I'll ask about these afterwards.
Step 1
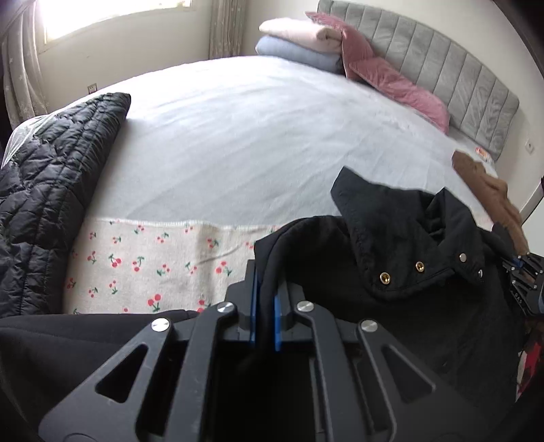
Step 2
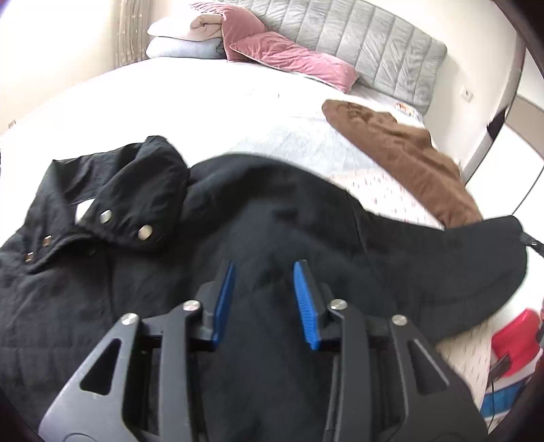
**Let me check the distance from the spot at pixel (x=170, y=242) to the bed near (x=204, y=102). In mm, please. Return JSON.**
{"answer_mm": 428}

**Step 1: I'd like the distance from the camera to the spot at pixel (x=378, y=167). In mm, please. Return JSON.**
{"answer_mm": 354}

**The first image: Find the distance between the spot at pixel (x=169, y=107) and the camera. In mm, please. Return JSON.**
{"answer_mm": 416}

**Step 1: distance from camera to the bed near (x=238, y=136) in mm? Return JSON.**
{"answer_mm": 350}

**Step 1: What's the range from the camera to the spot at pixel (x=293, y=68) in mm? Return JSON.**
{"answer_mm": 885}

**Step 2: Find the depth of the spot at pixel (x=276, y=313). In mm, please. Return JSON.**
{"answer_mm": 149}

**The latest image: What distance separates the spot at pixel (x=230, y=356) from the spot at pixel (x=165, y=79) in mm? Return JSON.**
{"answer_mm": 850}

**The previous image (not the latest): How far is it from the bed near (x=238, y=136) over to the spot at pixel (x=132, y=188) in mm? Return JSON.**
{"answer_mm": 199}

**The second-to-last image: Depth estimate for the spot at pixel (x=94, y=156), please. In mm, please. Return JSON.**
{"answer_mm": 221}

